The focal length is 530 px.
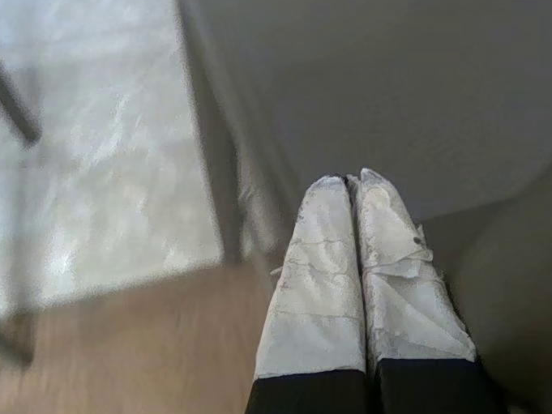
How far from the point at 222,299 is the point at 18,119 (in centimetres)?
47.8

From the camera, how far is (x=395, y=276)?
97 millimetres

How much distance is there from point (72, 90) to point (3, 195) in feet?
0.85

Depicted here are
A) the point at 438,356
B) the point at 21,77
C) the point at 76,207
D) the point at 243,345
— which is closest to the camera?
the point at 438,356

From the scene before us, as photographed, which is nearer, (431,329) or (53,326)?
(431,329)

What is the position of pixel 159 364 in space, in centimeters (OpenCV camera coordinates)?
(-16.5, 22.5, 75.7)

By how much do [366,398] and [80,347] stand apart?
774mm

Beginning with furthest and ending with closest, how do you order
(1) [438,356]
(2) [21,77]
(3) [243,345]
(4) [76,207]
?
(2) [21,77] > (4) [76,207] > (3) [243,345] > (1) [438,356]

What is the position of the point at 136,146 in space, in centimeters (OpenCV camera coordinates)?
(-25.1, -11.1, 97.3)

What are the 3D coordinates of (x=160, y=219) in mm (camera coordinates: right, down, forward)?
(-189, 21, 885)

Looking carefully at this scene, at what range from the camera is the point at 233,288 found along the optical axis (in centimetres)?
81.6

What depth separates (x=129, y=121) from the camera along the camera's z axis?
3.300ft

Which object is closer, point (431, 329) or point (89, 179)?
point (431, 329)

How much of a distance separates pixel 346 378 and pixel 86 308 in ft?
2.60

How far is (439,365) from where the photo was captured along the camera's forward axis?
0.267 feet

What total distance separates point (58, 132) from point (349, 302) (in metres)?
1.00

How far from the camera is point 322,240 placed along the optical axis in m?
0.11

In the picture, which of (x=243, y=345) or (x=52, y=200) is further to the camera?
(x=52, y=200)

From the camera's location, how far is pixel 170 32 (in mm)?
1143

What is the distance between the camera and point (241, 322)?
0.79 metres

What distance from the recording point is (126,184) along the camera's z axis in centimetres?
92.9

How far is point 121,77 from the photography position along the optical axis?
1071 millimetres
